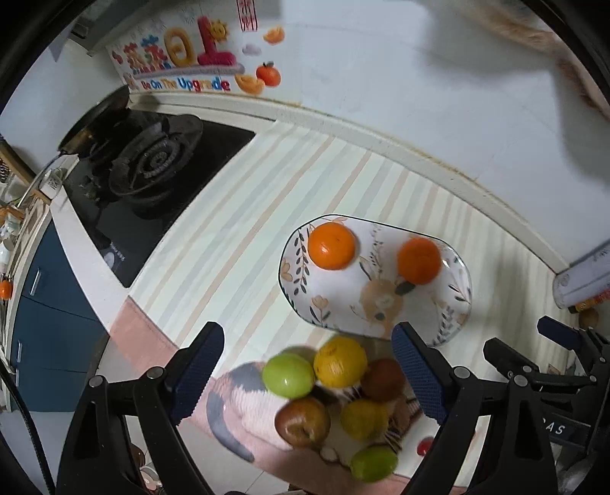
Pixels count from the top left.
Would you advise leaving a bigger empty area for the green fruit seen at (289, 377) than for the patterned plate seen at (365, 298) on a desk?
no

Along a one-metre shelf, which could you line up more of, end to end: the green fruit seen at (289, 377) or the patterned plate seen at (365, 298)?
the green fruit

